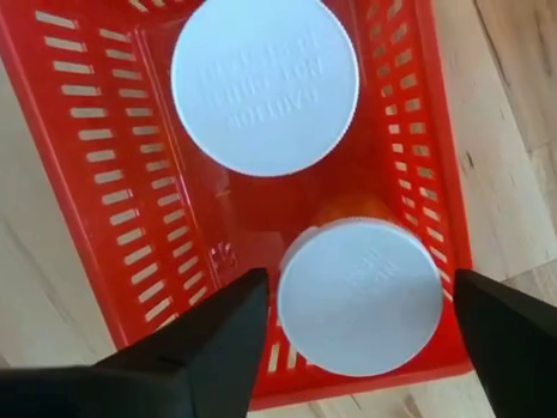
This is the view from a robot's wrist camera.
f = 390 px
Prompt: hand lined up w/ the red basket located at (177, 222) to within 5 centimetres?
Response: no

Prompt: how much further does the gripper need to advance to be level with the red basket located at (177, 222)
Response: around 5.2 centimetres

